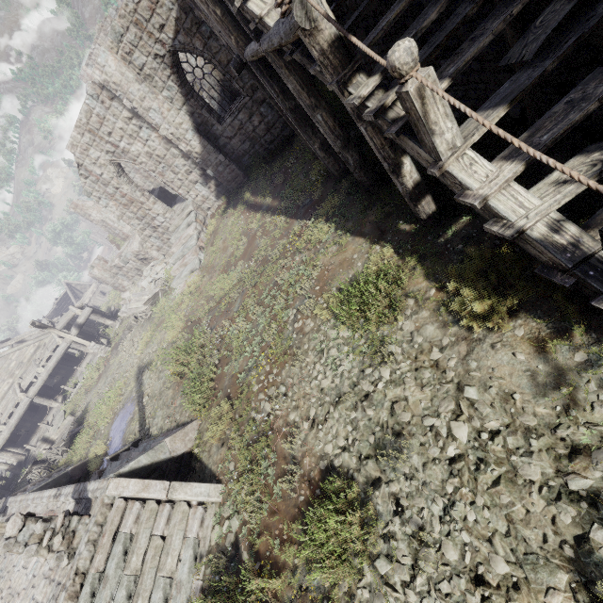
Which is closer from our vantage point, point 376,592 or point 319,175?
point 376,592

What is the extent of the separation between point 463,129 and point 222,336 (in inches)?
319

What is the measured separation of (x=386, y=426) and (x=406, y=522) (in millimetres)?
1108

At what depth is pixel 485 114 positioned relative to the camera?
129 inches

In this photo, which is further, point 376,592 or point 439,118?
point 376,592

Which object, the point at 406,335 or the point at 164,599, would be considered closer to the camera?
the point at 406,335

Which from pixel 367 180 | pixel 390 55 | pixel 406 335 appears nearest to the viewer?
pixel 390 55

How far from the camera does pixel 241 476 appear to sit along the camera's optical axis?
584 cm

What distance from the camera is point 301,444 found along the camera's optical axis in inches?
204

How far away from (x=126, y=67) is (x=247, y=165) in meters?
6.08

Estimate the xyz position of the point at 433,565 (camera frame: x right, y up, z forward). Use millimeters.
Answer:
(1361, -2717, 3100)

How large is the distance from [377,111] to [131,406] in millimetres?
13534

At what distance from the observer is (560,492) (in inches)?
110

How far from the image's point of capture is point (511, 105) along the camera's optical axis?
314cm

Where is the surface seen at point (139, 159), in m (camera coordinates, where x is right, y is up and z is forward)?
(-8.50, 7.46, 15.86)

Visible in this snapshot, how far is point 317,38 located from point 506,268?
3.79m

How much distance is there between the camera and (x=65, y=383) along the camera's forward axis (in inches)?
939

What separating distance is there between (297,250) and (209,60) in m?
9.76

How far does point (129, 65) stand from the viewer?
41.5 feet

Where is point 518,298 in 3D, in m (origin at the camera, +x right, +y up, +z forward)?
(2.67, 0.04, 3.71)

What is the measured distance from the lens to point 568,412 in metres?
3.02

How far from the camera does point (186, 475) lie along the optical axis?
718 cm

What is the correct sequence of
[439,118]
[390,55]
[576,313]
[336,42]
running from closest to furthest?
[390,55] → [439,118] → [576,313] → [336,42]
